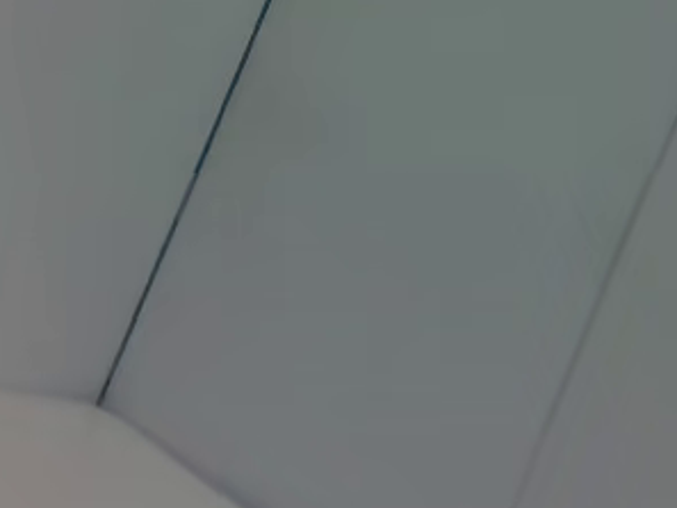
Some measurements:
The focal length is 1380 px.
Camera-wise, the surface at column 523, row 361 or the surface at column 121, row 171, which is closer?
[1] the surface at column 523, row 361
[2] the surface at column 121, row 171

[1]

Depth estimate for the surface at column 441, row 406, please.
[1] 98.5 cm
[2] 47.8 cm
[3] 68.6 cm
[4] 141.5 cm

[1]

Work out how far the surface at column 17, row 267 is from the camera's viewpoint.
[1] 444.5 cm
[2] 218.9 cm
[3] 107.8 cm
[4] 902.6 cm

[3]

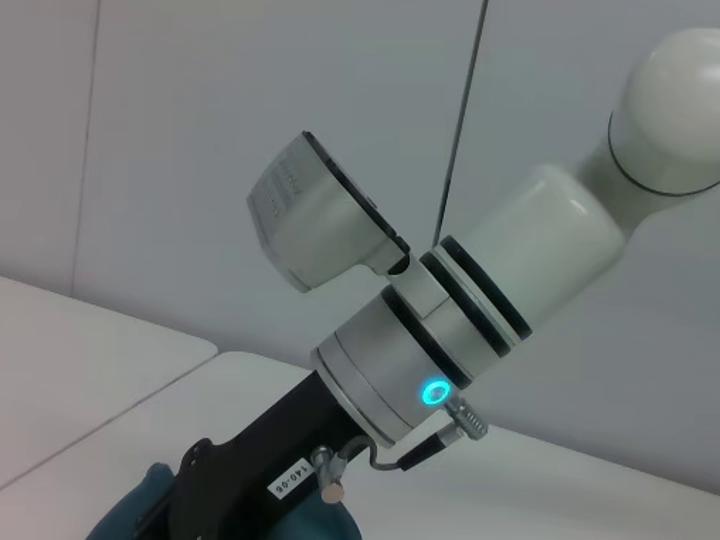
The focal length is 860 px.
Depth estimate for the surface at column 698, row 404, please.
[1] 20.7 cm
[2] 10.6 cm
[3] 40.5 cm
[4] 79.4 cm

[4]

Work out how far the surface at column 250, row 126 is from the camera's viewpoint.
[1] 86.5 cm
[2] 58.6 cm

[1]

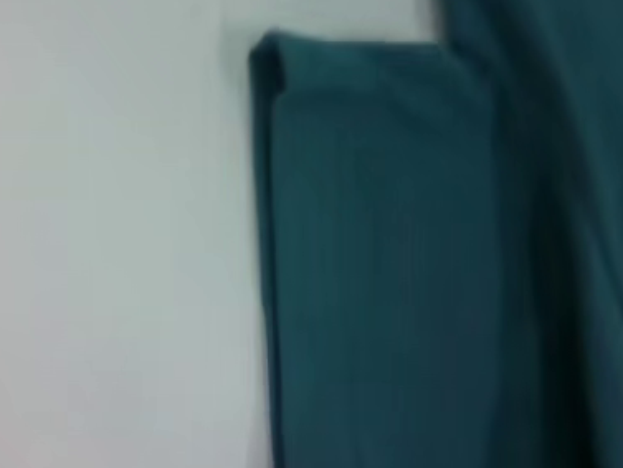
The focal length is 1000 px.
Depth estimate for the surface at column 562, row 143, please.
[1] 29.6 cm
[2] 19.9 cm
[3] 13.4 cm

[1]

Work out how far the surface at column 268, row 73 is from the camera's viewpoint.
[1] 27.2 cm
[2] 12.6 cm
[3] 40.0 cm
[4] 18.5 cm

[1]

